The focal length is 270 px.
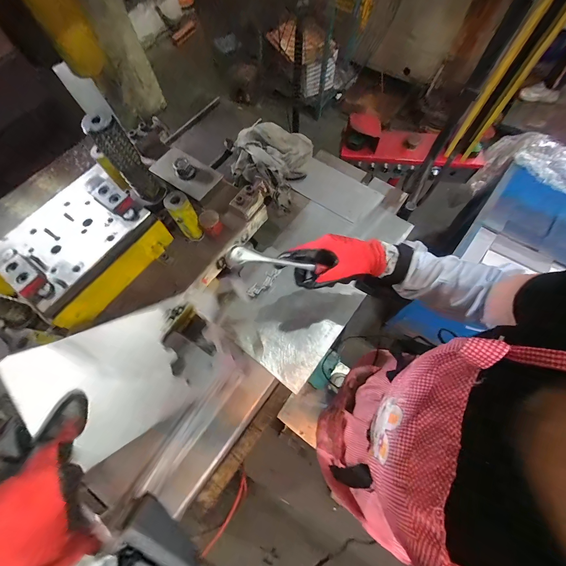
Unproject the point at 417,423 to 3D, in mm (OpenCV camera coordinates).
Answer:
(123, 128, 243)

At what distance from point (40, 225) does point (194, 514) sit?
124.6cm

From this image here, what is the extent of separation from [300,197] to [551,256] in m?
1.386

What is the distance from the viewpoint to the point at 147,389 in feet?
0.925

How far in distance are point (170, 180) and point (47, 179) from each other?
939 millimetres

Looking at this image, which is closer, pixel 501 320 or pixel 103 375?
pixel 103 375

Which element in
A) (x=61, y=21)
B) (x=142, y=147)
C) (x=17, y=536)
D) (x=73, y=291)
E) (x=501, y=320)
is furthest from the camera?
(x=142, y=147)

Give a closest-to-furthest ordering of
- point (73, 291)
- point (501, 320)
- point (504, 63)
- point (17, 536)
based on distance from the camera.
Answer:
point (17, 536) → point (501, 320) → point (73, 291) → point (504, 63)

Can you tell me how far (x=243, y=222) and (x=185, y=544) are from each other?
0.473 meters

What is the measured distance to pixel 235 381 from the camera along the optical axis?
549 mm

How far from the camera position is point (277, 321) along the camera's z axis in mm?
600

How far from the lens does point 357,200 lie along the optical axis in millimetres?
720

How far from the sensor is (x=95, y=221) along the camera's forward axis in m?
0.458

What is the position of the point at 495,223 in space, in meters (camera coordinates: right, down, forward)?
(1.065, -0.298, 1.335)

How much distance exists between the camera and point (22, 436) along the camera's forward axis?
212mm

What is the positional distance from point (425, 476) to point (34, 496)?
29.3 cm

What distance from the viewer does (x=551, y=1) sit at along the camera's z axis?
1.254 feet

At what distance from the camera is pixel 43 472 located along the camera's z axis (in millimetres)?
195

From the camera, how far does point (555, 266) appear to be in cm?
129.6

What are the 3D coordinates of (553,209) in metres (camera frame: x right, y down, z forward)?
(1.253, -0.339, 1.233)

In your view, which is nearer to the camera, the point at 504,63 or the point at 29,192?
the point at 504,63

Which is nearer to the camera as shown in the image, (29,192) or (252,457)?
(29,192)

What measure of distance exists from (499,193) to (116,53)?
5.213ft
